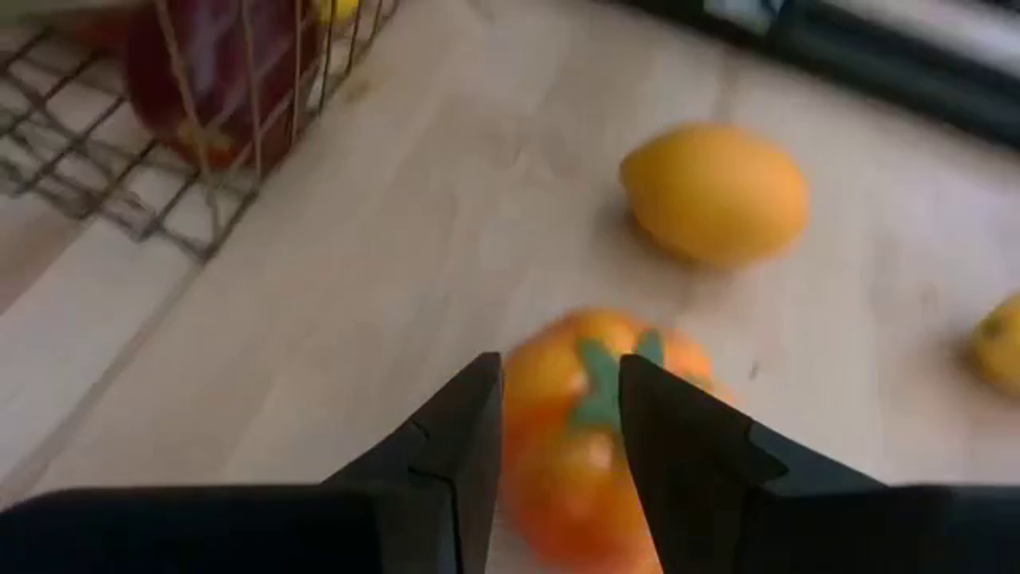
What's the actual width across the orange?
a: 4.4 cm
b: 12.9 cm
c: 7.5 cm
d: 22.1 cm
c: 7.5 cm
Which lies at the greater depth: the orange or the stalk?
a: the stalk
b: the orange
b: the orange
